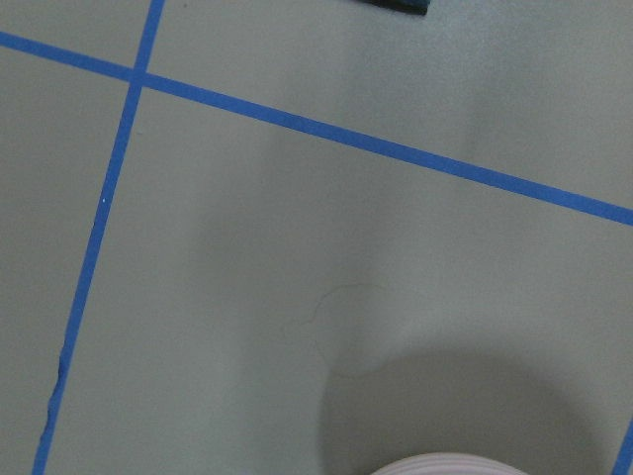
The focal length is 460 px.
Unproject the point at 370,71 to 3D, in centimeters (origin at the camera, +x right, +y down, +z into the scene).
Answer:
(3.6, -11.2, 31.2)

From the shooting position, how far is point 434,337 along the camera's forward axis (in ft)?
1.043

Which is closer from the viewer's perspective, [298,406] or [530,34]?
[530,34]

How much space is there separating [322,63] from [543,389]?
0.269 meters

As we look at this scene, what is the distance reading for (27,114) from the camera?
343mm

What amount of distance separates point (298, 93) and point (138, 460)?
0.300 metres

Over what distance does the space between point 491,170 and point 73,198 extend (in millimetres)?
302

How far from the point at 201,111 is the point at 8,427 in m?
0.292

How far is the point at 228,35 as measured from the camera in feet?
1.055

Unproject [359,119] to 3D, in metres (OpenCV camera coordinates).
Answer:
(0.029, -0.080, 0.315)

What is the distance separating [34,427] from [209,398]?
0.147 meters

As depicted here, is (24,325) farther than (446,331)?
Yes

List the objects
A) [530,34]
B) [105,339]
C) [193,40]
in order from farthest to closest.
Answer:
[105,339] > [193,40] > [530,34]

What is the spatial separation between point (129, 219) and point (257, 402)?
16.5 centimetres

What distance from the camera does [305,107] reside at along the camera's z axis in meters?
0.318

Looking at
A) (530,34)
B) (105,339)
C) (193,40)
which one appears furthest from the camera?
(105,339)

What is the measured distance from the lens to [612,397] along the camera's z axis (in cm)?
30.6

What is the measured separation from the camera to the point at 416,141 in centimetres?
31.1

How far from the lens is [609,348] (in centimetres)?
30.5

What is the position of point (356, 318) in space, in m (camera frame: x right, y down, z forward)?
(0.027, 0.058, 0.323)

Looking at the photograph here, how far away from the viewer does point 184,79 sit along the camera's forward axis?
327 millimetres

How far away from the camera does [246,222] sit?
0.329m

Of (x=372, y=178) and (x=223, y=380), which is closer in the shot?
(x=372, y=178)
